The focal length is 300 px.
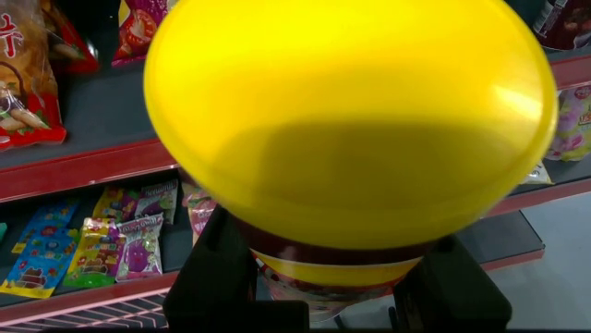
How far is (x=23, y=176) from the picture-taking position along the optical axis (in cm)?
34.6

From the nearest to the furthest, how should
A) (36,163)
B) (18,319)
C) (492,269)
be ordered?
1. (36,163)
2. (18,319)
3. (492,269)

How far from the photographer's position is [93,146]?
343 millimetres

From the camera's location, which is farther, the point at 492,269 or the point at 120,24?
the point at 492,269

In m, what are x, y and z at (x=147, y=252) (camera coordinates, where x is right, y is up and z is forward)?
(-0.348, -0.176, 0.679)

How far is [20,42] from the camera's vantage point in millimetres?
354

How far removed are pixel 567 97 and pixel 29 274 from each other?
1.332 meters

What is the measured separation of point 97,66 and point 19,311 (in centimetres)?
59.0

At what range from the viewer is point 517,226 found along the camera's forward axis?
1098 millimetres

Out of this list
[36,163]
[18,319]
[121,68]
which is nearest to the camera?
[36,163]

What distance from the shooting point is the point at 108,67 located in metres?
0.445

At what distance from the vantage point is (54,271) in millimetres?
720

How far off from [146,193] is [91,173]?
47.2 cm

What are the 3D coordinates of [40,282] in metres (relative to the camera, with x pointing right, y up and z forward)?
(-0.623, -0.257, 0.706)

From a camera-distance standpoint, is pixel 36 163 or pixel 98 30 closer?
pixel 36 163

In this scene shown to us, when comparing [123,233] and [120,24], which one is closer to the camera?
[120,24]

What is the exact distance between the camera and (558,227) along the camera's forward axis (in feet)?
3.949

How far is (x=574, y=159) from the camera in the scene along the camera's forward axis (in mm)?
762

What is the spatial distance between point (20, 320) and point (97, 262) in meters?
0.172

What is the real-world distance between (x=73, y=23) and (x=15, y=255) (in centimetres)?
63.3

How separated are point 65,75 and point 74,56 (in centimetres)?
3.6

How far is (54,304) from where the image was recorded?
65.1 centimetres

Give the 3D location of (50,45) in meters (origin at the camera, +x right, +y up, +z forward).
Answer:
(-0.353, 0.185, 0.413)
